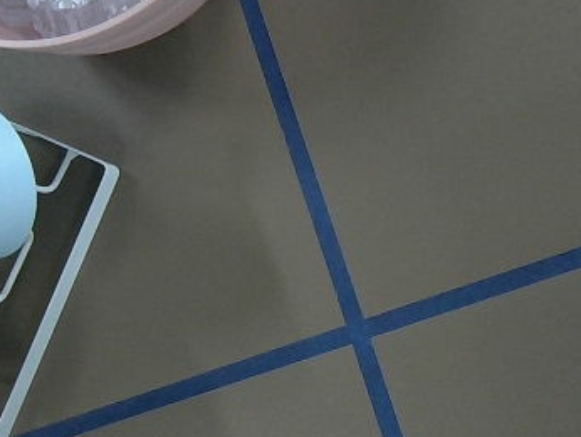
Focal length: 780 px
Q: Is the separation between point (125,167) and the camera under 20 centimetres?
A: No.
